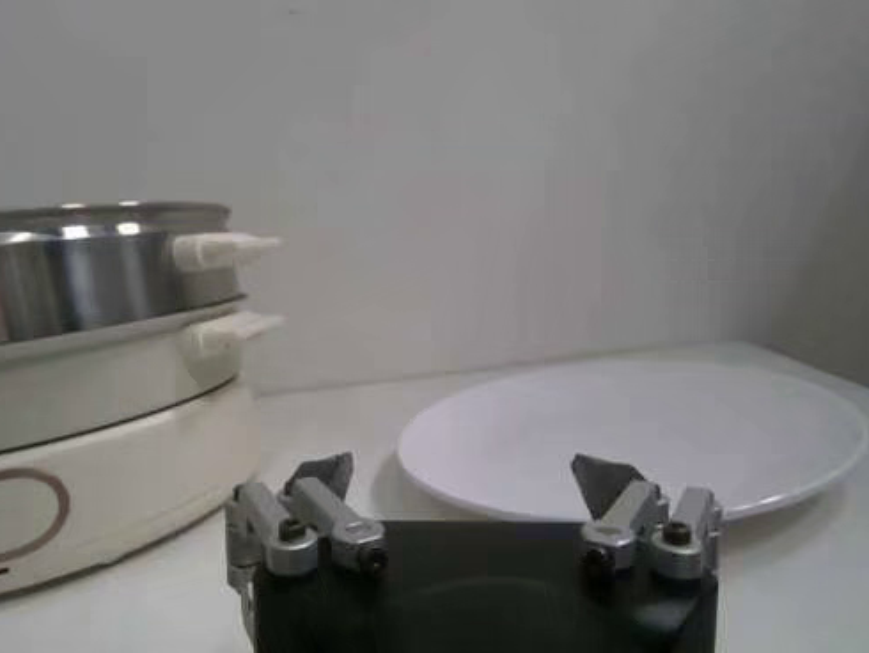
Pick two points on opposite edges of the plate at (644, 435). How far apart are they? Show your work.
Physical span ≈ 29.1 cm
Edges: (401, 433), (868, 433)
Span in the image = 868 - 401 = 467 px
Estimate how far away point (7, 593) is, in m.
0.337
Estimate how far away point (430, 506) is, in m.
0.374
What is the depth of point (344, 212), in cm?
65.7
